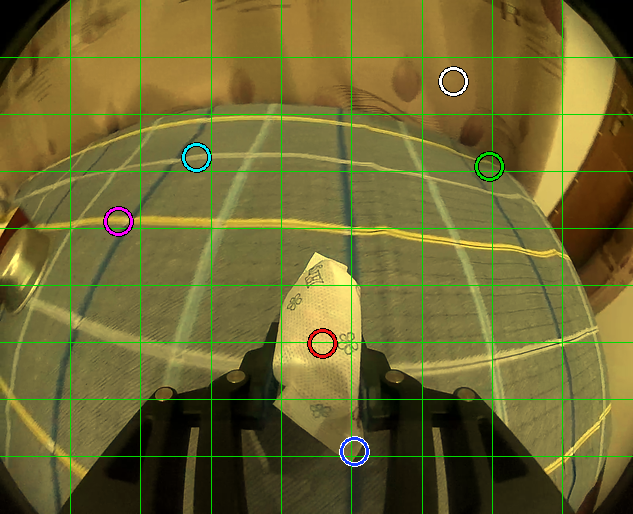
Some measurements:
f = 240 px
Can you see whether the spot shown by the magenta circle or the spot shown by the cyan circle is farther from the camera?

The spot shown by the cyan circle sits farther back.

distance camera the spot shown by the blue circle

72 millimetres, roughly.

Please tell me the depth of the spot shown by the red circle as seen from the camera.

I'd say 86 millimetres.

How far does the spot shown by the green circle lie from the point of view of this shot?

Its depth is about 321 millimetres.

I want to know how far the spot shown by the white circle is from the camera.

Its depth is about 272 millimetres.

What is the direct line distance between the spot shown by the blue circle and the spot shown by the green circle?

About 458 millimetres.

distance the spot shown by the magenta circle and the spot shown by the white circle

About 519 millimetres.

